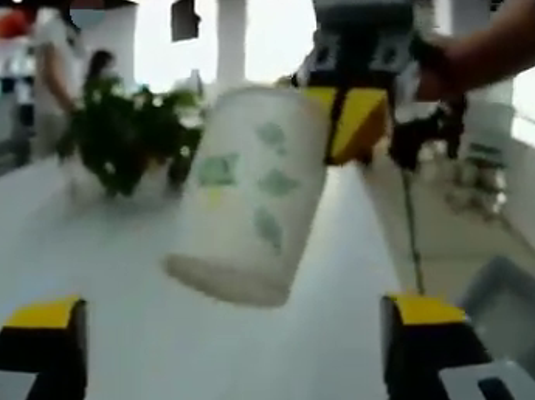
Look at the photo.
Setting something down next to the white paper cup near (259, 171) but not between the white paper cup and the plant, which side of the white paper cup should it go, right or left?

right

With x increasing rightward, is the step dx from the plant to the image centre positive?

yes

